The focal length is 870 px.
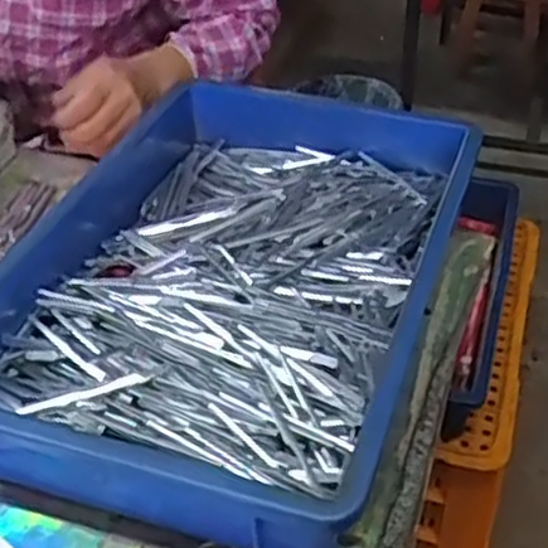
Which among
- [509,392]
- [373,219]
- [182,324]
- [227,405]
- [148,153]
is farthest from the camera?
[509,392]

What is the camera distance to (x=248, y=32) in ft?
3.00

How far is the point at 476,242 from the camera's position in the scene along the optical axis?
0.73 metres

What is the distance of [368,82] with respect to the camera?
5.389 ft

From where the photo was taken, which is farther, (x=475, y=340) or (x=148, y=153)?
(x=475, y=340)

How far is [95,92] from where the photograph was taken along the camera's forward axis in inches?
28.61

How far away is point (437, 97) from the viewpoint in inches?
79.47

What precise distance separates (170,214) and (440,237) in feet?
0.75

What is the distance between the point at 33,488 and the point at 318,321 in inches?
8.37

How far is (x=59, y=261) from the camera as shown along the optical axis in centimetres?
67.5

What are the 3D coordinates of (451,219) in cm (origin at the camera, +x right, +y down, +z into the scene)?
(15.4, -4.7, 74.4)

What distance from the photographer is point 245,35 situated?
35.73 inches

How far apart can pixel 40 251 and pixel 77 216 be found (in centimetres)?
5.6

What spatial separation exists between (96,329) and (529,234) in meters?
0.74

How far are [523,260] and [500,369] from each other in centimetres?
20.8

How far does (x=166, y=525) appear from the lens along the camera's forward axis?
51.4cm

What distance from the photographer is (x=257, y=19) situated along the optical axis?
0.93 meters

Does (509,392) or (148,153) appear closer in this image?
(148,153)

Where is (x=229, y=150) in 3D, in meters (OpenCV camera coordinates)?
(-0.041, -0.116, 0.813)

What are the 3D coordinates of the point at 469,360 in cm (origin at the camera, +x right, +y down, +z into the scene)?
(22.3, 9.9, 98.7)

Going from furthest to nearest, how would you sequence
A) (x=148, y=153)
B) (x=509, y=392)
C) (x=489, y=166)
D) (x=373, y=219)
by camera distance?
(x=489, y=166)
(x=509, y=392)
(x=148, y=153)
(x=373, y=219)

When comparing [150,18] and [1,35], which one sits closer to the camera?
[1,35]

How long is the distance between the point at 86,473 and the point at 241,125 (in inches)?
15.84
